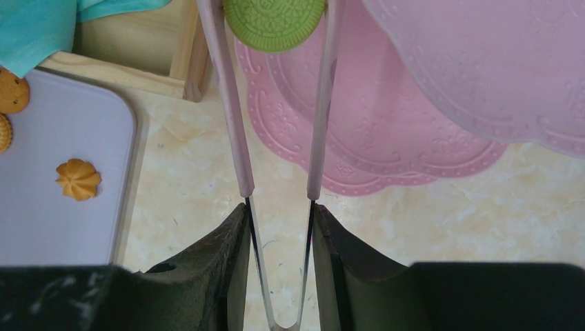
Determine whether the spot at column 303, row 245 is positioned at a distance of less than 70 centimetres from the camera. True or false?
true
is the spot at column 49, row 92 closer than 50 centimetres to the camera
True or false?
true
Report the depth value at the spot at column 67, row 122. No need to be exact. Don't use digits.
thirty centimetres
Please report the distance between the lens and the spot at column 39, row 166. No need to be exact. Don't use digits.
thirty-one centimetres
